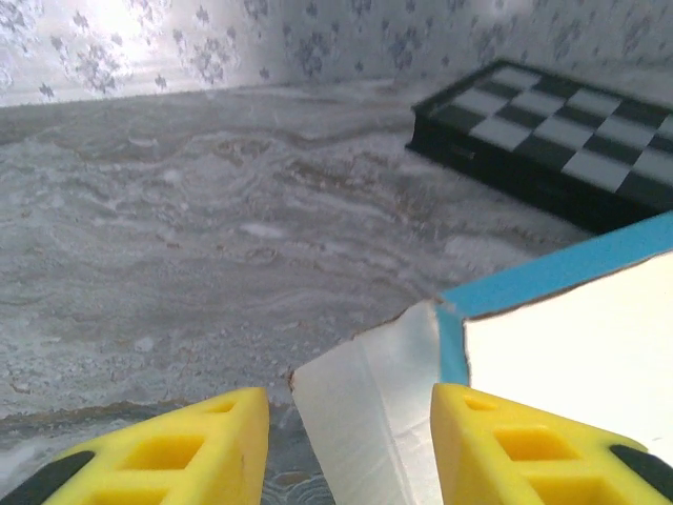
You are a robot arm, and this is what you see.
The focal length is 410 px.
1. Say how much deeper the checkerboard near (558, 138) sits than the spot at pixel (272, 428). (in centimeters) Leave out the unit.
13.6
2. Give me the depth of the spot at pixel (110, 120). (in centimeters) Leave out the unit.
42.3
3. What's the depth to the spot at pixel (526, 103), in centimeters? Leave out the unit.
38.8
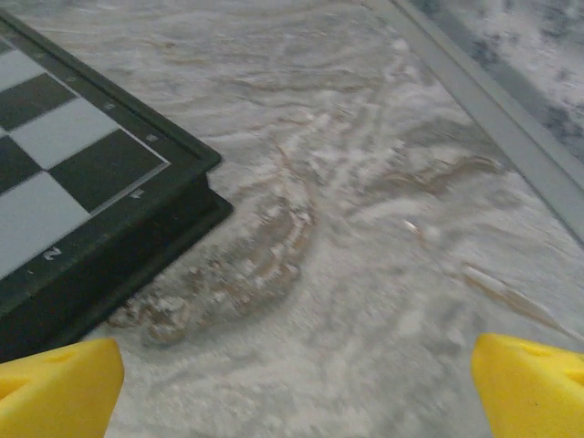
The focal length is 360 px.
4. Say how much deeper the aluminium rail near (493, 109) sits than the spot at pixel (208, 304). (in centimeters) Leave out the unit.
10.1
5. Give me the depth of the spot at pixel (380, 126). (in centimeters) Leave out the unit.
24.2
6. What's the depth to the spot at pixel (375, 54), in centimeters? Leave out the unit.
29.7
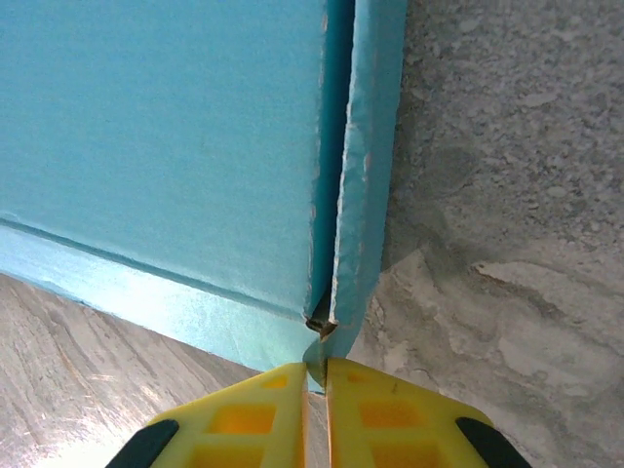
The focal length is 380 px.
7. Say how much deeper the spot at pixel (48, 429) sits than the spot at pixel (495, 309). (in centimeters) Leave out the unit.
9.3
8. Give me the depth of the box near (166, 147). (in centimeters) Leave out the unit.
9.2
9. What's the depth to the spot at pixel (321, 305), in centimeters? Leave out the unit.
8.5
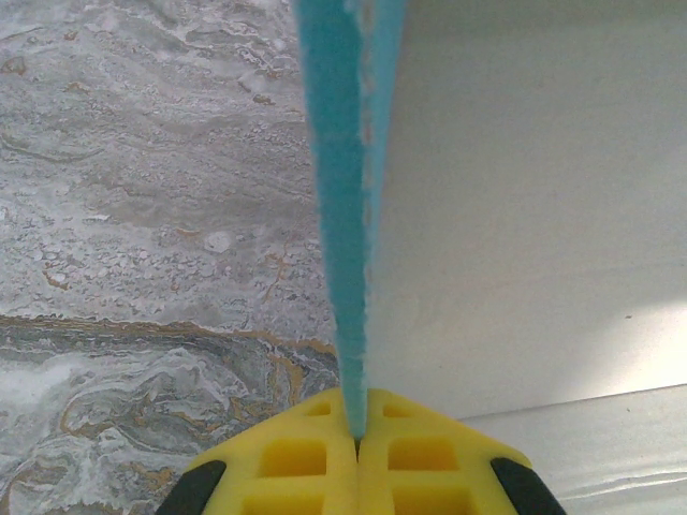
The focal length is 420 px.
10. Give me the depth of the spot at pixel (203, 249). (in centimeters) Leave out the unit.
16.7
11. What's the depth to the spot at pixel (546, 310), in centimeters? Leave out the unit.
11.9
